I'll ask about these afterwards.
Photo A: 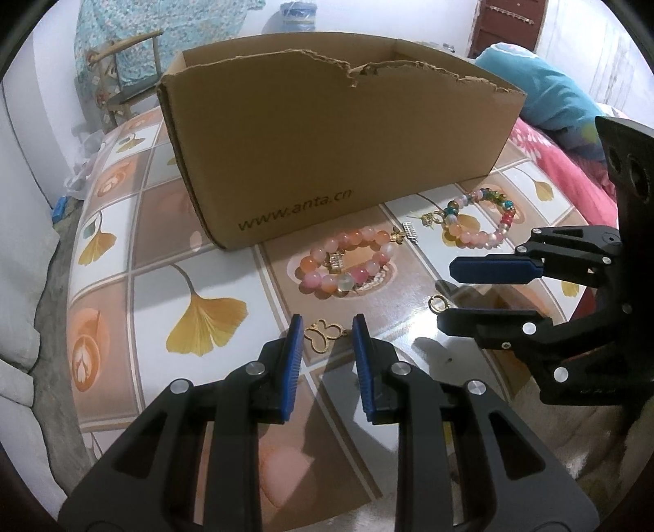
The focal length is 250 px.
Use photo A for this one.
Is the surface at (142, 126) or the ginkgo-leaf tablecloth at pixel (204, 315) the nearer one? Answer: the ginkgo-leaf tablecloth at pixel (204, 315)
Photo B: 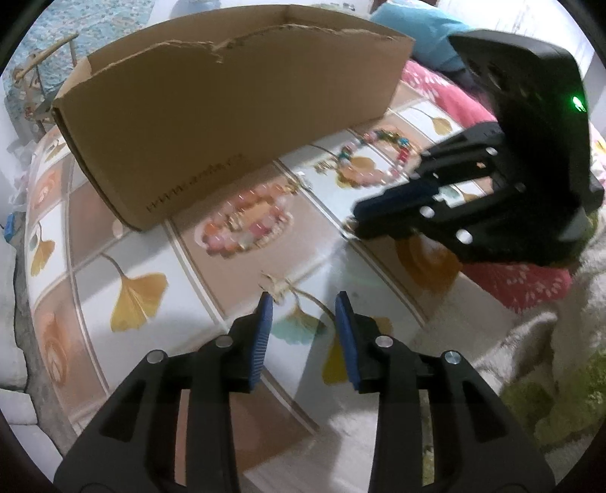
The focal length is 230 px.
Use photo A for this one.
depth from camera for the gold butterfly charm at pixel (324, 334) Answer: roughly 5.1 in
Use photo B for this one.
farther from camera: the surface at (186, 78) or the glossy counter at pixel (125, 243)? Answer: the glossy counter at pixel (125, 243)
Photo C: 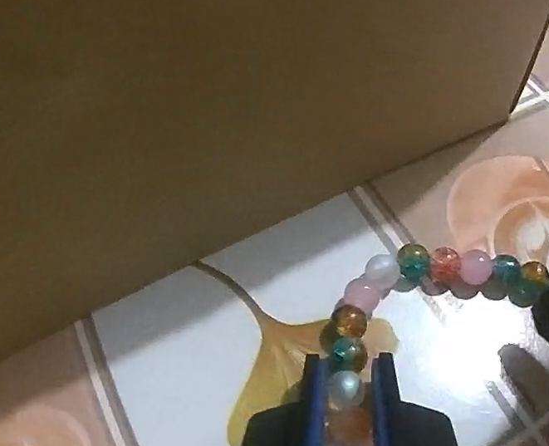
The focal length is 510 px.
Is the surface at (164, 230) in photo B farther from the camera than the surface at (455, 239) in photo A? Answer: no
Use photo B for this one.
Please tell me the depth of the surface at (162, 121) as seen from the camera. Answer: roughly 3.5 in
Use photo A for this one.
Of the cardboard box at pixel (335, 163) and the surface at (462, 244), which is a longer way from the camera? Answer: the surface at (462, 244)
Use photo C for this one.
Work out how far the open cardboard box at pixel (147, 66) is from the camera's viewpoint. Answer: roughly 3.6 in
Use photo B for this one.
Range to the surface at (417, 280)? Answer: roughly 5.8 in
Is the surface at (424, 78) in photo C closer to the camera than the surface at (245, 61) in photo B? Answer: no
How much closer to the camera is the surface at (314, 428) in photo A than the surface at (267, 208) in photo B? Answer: 2.4 in
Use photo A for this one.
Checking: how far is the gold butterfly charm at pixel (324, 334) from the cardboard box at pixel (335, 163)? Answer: roughly 3.7 in
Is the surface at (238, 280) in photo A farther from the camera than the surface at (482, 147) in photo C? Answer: no
